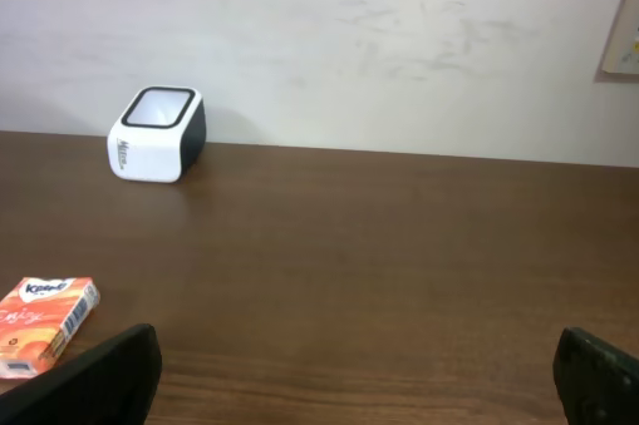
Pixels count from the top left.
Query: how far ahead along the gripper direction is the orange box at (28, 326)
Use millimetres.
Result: The orange box at (28, 326) is 135 millimetres ahead.
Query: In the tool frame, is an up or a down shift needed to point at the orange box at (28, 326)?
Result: Move down.
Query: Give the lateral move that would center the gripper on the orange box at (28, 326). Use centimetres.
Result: About 21.9 centimetres left, I think.
